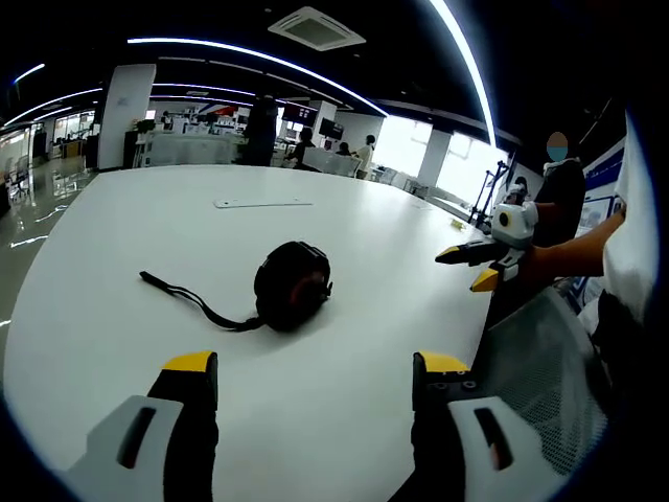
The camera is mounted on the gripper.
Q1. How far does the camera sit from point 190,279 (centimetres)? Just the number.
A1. 24.9

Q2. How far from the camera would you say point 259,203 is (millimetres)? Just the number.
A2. 559

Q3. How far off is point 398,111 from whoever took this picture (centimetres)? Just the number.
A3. 513.6

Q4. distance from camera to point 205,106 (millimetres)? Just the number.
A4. 4458

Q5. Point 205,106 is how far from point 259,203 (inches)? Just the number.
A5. 256.1

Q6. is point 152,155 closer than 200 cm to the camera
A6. Yes.

